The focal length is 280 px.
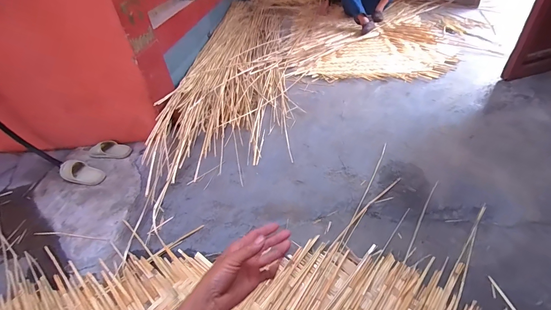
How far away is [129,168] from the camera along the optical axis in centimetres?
141.4

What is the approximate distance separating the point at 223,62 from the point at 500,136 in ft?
5.52

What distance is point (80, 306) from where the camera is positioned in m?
0.94

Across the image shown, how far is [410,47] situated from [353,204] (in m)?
1.62

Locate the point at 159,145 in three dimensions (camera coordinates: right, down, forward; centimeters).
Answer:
(-54.8, -4.3, 130.3)

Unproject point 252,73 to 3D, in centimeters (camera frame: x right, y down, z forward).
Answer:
(-15.6, -54.7, 185.7)

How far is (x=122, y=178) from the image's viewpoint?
137.5 cm

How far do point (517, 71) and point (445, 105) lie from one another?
0.54 m

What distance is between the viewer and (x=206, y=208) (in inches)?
47.43

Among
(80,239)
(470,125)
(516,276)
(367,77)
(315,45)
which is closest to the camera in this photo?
(516,276)

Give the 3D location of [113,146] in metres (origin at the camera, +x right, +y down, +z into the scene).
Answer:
(-0.896, -0.044, 1.529)

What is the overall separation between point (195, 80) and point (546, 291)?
1834 mm

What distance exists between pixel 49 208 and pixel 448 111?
6.632 ft

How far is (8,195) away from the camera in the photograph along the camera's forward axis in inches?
54.83

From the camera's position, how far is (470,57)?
74.17 inches

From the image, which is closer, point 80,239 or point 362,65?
point 80,239

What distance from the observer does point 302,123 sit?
1.49 m

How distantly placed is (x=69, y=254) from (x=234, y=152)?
788 millimetres

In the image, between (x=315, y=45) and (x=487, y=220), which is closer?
(x=487, y=220)

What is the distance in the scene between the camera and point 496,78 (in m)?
1.65

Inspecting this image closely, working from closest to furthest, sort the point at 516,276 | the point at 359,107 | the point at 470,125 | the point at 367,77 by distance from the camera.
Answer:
1. the point at 516,276
2. the point at 470,125
3. the point at 359,107
4. the point at 367,77

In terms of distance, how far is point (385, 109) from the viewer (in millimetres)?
1520
